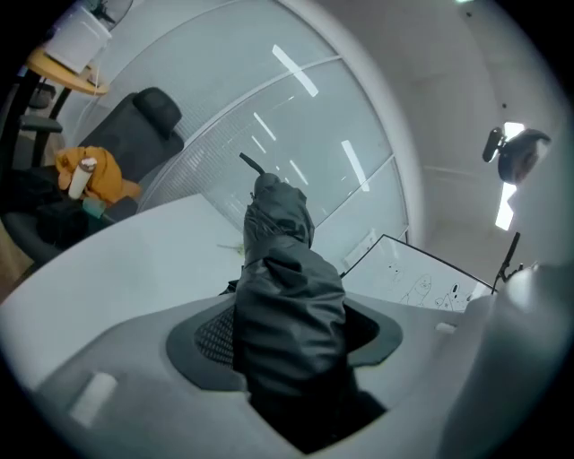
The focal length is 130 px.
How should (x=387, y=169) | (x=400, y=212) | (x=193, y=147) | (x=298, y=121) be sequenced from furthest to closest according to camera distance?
(x=400, y=212), (x=387, y=169), (x=298, y=121), (x=193, y=147)

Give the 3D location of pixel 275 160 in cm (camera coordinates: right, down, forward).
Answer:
(-6.9, -48.1, 89.5)

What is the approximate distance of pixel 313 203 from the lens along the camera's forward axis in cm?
109.0

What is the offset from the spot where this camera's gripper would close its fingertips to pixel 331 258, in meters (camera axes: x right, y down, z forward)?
(0.467, 0.265, 1.236)

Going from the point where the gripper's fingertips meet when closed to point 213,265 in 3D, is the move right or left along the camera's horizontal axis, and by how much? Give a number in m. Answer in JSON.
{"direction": "left", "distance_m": 0.263}

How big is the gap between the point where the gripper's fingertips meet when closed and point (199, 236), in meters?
0.513

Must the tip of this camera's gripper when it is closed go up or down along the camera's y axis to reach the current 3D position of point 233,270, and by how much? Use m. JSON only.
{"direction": "down", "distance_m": 0.121}

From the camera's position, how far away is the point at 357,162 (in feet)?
3.565

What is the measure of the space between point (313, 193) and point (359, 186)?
0.504m

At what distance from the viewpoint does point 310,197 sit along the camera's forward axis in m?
1.063

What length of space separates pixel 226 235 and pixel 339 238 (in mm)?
1043

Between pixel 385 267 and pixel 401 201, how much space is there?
3.426ft

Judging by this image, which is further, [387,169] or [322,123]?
[387,169]

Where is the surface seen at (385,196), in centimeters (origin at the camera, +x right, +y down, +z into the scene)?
(113.7, -35.8, 132.5)

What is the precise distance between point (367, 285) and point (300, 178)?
3.489ft

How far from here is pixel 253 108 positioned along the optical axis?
728 mm

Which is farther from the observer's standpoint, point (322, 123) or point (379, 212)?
point (379, 212)

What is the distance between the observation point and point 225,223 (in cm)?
84.1

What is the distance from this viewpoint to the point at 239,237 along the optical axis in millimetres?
868

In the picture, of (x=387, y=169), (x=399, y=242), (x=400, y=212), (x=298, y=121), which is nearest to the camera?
(x=298, y=121)

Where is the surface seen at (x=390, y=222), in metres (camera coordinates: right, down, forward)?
(1.359, -0.069, 1.499)

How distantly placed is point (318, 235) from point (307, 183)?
47.3 centimetres

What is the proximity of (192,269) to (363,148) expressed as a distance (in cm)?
150.5

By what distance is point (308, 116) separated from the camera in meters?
0.843

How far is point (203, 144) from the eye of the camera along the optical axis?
2.367ft

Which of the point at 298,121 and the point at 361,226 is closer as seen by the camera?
the point at 298,121

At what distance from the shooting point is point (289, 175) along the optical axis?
95.8cm
